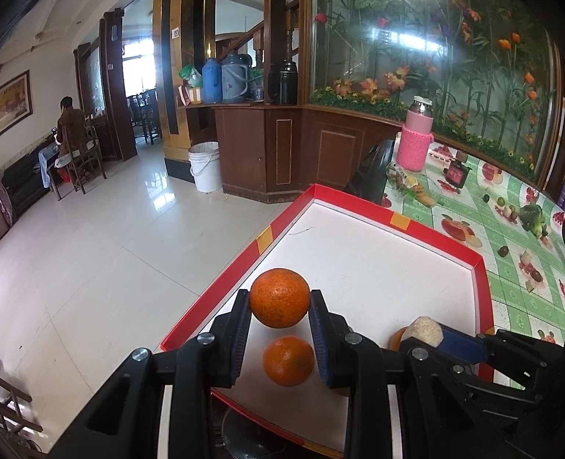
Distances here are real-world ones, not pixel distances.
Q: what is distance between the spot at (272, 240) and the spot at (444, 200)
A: roughly 0.386 metres
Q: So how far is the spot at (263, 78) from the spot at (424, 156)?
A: roughly 1.225 metres
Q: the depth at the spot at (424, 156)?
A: roughly 0.454 metres
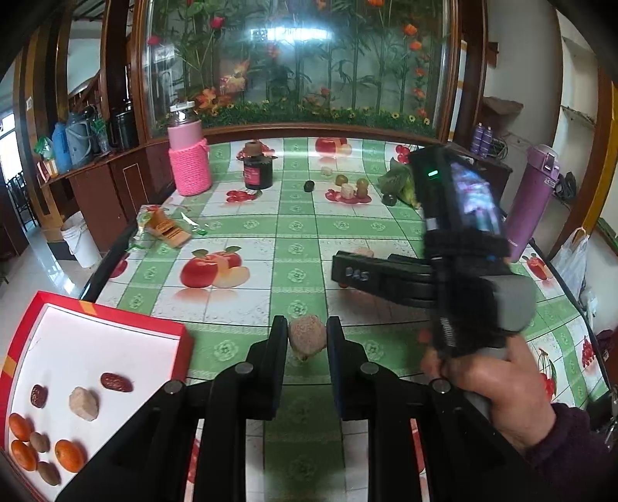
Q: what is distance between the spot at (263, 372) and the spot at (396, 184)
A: roughly 0.427 metres
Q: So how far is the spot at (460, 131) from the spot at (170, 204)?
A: roughly 1.717 metres
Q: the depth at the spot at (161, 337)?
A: roughly 0.189 metres
